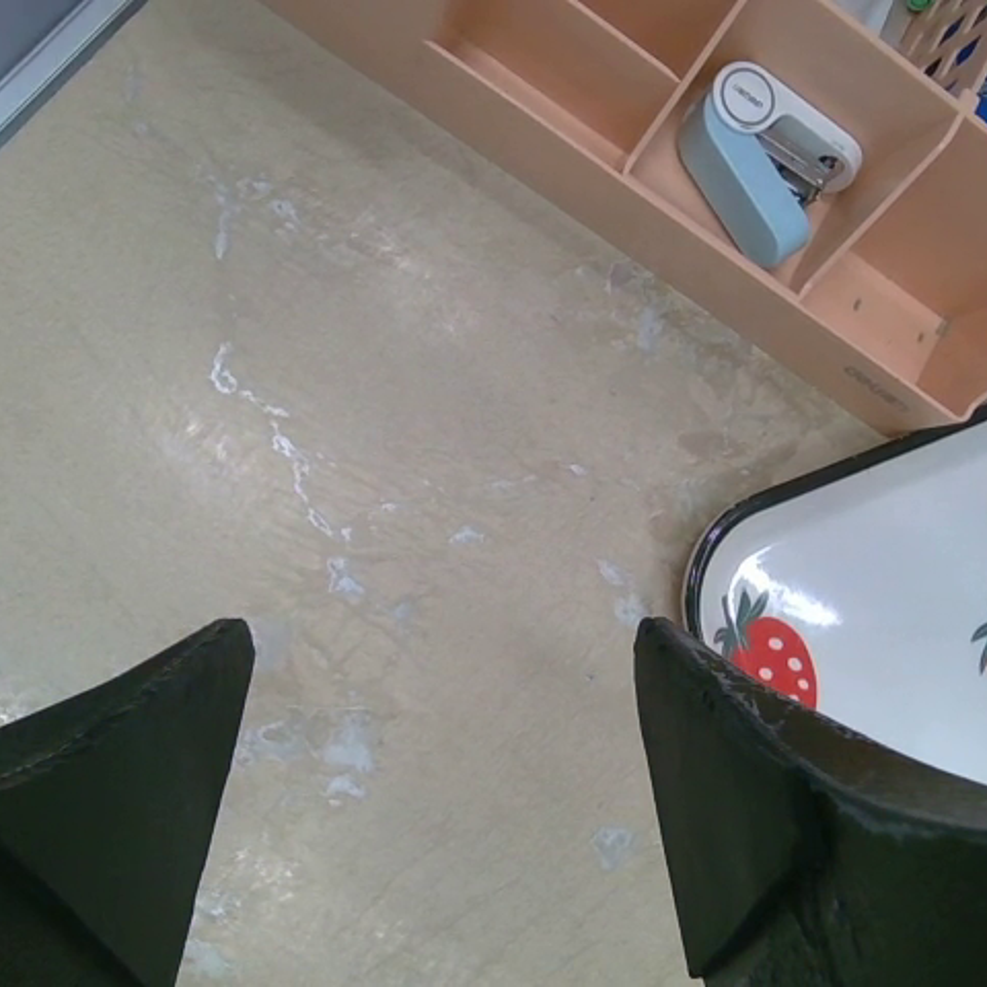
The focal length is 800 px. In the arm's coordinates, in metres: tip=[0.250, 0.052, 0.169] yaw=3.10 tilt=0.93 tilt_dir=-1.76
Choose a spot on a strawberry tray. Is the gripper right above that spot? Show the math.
Strawberry tray: pixel (916, 591)
Going straight down, the gripper lands at: (378, 602)
Offset right in the picture ≈ 0.228 m
Offset up in the picture ≈ 0.003 m
Picture right, in the arm's axes = (cos(yaw), sin(yaw)) = (cos(3.10), sin(3.10)) = (-0.999, 0.042)
Picture up, in the arm's axes = (-sin(yaw), cos(yaw)) = (-0.042, -0.999)
Move = offset right · picture right + offset up · picture up = 0.228 · (-0.999, 0.042) + 0.003 · (-0.042, -0.999) = (-0.228, 0.007) m
New position = tip + move = (0.250, 0.052) + (-0.228, 0.007) = (0.022, 0.059) m
Length of the move = √((-0.228)² + 0.007²) = 0.228 m
Lined up (within 0.02 m)? 0.228 ≥ 0.02, so no
